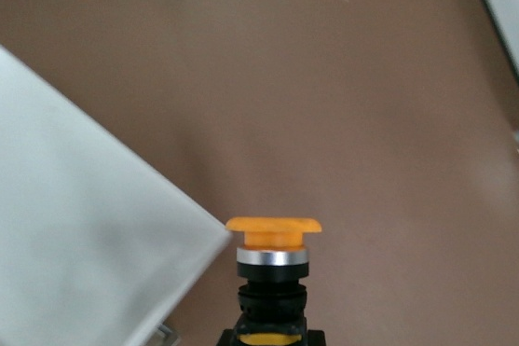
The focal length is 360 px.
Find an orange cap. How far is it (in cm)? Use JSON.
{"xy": [266, 233], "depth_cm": 14.1}
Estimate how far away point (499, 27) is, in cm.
53.3
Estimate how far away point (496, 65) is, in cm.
53.4
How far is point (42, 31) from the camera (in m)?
0.513
